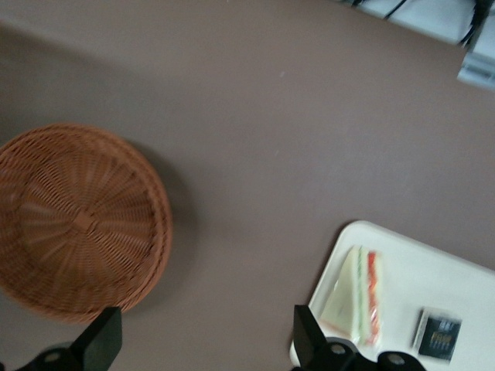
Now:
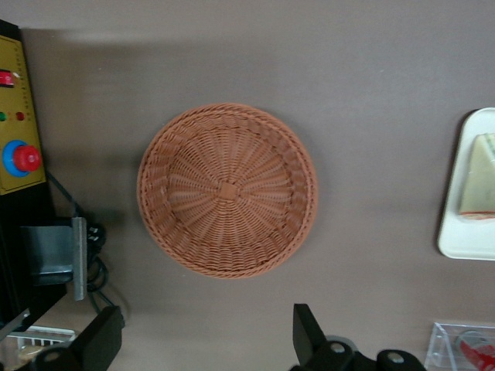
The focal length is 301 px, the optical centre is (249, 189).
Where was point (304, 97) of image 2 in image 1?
[195, 151]
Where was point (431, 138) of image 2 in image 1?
[309, 234]
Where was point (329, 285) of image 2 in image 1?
[167, 358]
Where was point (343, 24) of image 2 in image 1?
[252, 95]
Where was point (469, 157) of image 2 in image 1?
[340, 265]
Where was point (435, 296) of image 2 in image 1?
out of view
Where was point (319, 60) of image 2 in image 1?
[219, 121]
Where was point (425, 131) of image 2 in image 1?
[304, 225]
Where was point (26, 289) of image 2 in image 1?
out of view
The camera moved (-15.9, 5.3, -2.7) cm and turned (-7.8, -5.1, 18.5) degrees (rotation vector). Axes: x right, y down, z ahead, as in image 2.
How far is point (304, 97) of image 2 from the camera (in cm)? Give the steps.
In image 1: (195, 151)
Lens distortion: small
Corrected for the turn = (195, 151) rotated by (7.8, 5.1, -18.5) degrees = (205, 125)
Shift in x = 205 − 304 = -99 px
Pixels from centre = 205 − 249 = -44 px
Depth = (focal length × move right − pixels from centre × move ahead) / shift = (301 × (-15.9) − (-44) × (-2.7)) / (-99) = (-4785.9 − 118.8) / (-99) = -4904.7 / (-99) = 49.5 cm
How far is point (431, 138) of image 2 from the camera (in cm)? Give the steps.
In image 1: (309, 234)
Lens distortion: small
Corrected for the turn = (309, 234) rotated by (7.8, 5.1, -18.5) degrees = (341, 168)
Shift in x = 341 − 431 = -90 px
Pixels from centre = 341 − 249 = 92 px
Depth = (focal length × move right − pixels from centre × move ahead) / shift = (301 × (-15.9) − 92 × (-2.7)) / (-90) = (-4785.9 − (-248.4)) / (-90) = -4537.5 / (-90) = 50.4 cm
